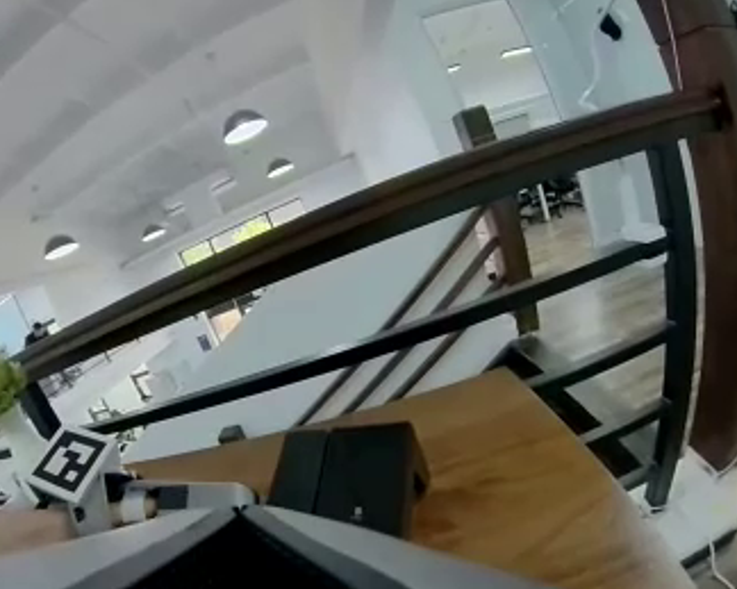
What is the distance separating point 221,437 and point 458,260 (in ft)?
6.435

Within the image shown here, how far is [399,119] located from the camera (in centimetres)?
341.9

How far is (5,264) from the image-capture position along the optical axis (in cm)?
330.7

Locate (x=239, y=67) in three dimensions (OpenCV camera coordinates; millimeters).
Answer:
(-1439, -3022, 3936)

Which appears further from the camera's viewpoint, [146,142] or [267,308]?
[146,142]

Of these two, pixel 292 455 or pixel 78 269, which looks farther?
pixel 78 269

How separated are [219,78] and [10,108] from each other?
2587mm

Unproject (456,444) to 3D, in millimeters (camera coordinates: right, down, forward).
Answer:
(117, 182, 424)

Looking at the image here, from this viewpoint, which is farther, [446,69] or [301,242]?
[446,69]

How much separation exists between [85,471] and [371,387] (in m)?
2.005

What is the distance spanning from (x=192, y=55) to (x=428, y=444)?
4.636 meters

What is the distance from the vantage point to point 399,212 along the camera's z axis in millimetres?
516

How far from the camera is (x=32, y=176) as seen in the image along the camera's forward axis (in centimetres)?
321.2

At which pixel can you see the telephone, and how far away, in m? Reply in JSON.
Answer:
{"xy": [353, 469], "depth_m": 0.296}

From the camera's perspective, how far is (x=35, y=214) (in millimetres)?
3835

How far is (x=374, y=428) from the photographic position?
323 millimetres

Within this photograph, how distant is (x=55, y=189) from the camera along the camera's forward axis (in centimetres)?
374.5

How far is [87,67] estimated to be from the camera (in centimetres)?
252.1
